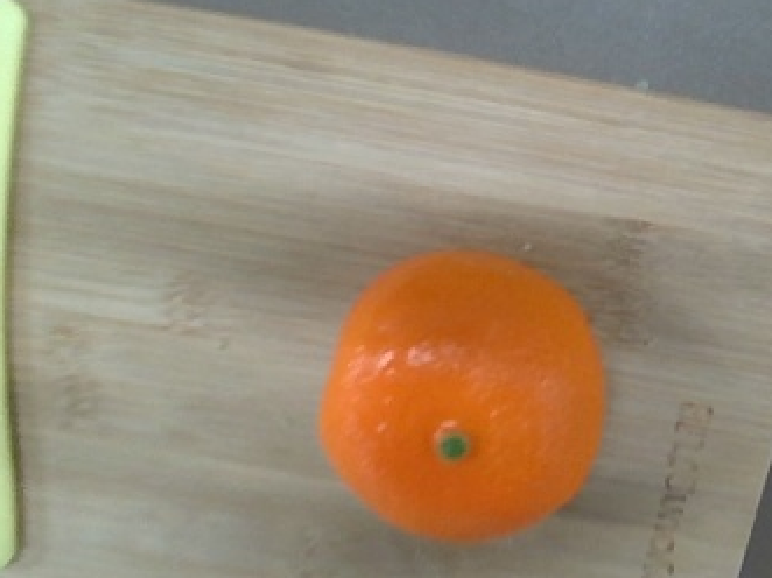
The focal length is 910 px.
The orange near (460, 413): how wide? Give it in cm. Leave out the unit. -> 6.6
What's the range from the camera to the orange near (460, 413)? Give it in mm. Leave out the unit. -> 208
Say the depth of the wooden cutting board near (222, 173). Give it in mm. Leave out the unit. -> 252
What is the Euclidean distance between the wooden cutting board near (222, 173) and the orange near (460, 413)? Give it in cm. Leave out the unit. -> 10.3
